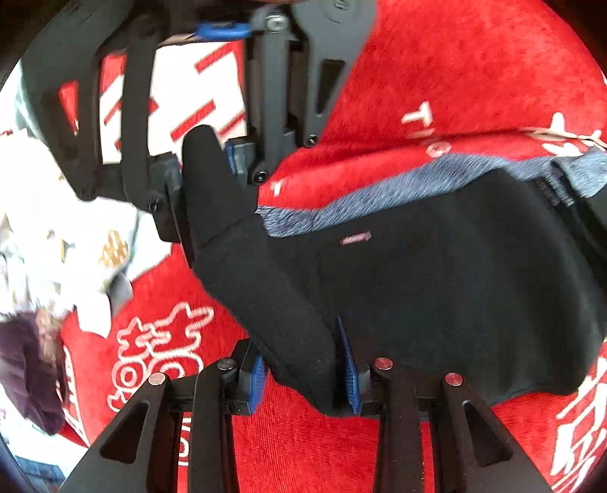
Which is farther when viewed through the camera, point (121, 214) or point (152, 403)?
point (121, 214)

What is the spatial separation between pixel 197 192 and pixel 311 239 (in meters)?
0.164

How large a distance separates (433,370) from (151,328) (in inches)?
13.31

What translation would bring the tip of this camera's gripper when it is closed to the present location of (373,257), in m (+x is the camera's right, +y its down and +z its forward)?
(0.065, -0.035, 0.084)

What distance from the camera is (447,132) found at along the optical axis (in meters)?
0.237

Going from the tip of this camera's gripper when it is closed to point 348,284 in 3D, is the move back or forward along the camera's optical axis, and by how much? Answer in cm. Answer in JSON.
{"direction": "forward", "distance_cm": 7.5}

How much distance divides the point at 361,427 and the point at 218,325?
183 mm

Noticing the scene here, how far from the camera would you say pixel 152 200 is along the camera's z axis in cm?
7.2

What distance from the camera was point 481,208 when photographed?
201 millimetres

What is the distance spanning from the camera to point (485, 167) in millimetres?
213

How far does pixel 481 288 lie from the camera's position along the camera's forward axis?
0.558ft

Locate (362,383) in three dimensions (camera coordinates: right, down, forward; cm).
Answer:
(2.0, 4.3, 7.1)

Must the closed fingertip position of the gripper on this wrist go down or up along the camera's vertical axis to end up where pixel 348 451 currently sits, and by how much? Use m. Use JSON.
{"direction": "down", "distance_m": 0.137}

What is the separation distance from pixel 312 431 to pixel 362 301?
0.130 metres

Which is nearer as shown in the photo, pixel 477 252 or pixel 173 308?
pixel 477 252

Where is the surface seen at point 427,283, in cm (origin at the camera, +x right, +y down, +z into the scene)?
(11.3, 2.4, 19.6)

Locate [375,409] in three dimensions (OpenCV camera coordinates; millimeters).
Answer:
(24, 51, 65)

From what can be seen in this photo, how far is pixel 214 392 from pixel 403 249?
0.202 meters

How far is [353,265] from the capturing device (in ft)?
0.701

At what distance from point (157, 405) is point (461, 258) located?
0.244 metres

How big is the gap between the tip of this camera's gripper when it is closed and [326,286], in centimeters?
7.8

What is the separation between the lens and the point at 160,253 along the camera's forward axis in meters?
0.312

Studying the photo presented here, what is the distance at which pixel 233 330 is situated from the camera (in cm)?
23.7

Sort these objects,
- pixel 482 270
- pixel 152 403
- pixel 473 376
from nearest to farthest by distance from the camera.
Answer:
pixel 152 403 → pixel 473 376 → pixel 482 270

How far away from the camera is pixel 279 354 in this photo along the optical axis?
81 mm

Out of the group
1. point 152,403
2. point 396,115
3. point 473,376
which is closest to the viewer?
point 152,403

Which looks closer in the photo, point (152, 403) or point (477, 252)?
point (152, 403)
